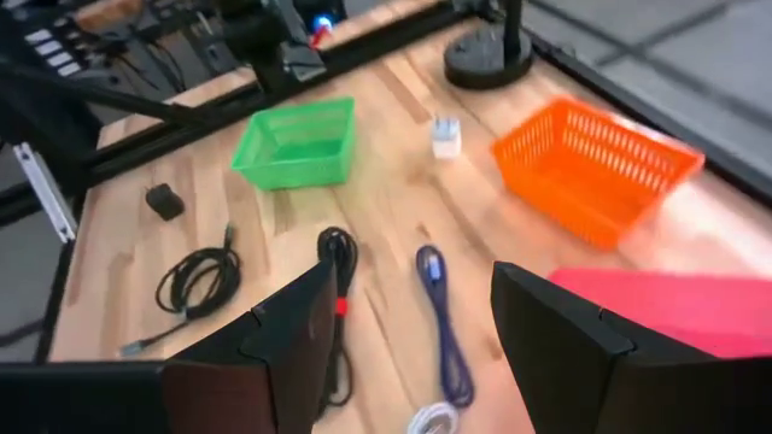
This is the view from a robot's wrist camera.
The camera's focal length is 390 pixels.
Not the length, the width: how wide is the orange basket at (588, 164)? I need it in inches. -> roughly 6 inches
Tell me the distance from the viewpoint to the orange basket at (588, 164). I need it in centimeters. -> roughly 42 centimeters
